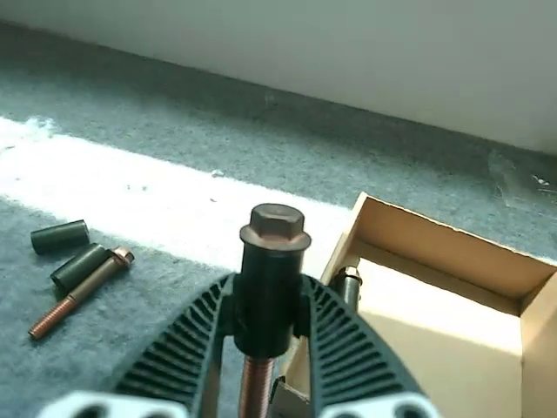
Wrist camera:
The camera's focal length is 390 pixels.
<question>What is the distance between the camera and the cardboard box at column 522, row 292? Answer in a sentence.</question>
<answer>The camera sees the cardboard box at column 522, row 292 at a depth of 29.7 centimeters.</answer>
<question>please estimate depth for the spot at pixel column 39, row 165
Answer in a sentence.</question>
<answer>In this image, the depth of the spot at pixel column 39, row 165 is roughly 33.9 centimeters.</answer>
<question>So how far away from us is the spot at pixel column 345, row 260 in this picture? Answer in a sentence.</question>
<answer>In this image, the depth of the spot at pixel column 345, row 260 is roughly 31.0 centimeters.</answer>
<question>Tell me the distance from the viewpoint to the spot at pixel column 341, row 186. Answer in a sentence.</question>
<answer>Seen from the camera, the spot at pixel column 341, row 186 lies at a depth of 37.3 centimeters.</answer>
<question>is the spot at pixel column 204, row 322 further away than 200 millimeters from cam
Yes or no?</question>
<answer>No</answer>
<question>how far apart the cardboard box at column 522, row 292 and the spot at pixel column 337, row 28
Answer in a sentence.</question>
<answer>The vector from the cardboard box at column 522, row 292 to the spot at pixel column 337, row 28 has a length of 30.9 centimeters.</answer>
